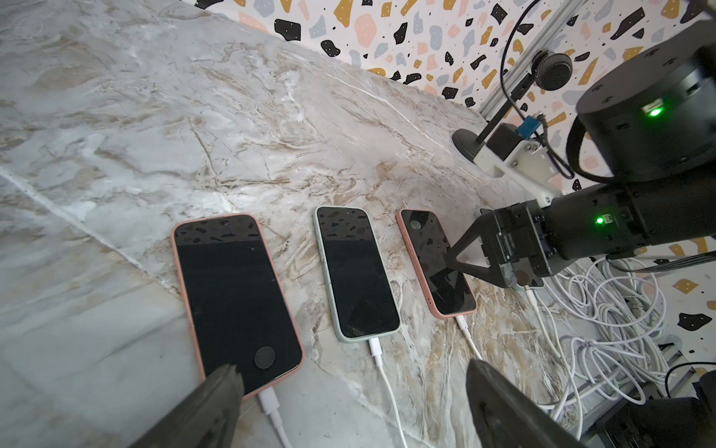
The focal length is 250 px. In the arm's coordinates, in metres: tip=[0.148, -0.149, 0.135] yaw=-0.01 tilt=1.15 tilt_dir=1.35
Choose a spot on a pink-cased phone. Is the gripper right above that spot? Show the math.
Pink-cased phone: pixel (438, 314)
Going straight down, the gripper lands at: (282, 399)
Offset right in the image ≈ 0.162 m
Offset up in the image ≈ 0.082 m
Image right, in the arm's axes = (cos(yaw), sin(yaw)) = (cos(-0.01), sin(-0.01)) = (1.000, -0.010)
Image up, in the arm's axes = (-sin(yaw), cos(yaw)) = (0.010, 1.000)
Move = offset right × image right + offset up × image up = 0.162 × (1.000, -0.010) + 0.082 × (0.010, 1.000) = (0.163, 0.080) m
Target = tip + move = (0.148, -0.149) + (0.163, 0.080) = (0.311, -0.069) m
Distance to move = √(0.163² + 0.080²) = 0.182 m
Lined up (within 0.02 m)? 0.182 ≥ 0.02, so no
